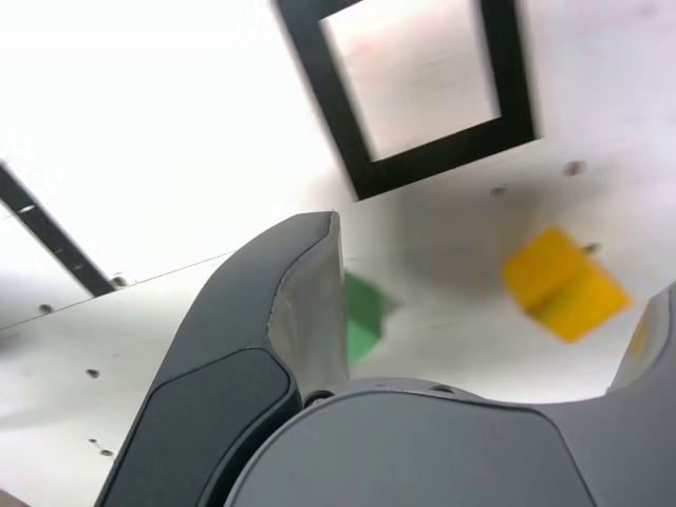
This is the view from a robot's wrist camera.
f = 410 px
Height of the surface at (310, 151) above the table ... 0.0 centimeters.
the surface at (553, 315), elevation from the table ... 4.2 centimeters.
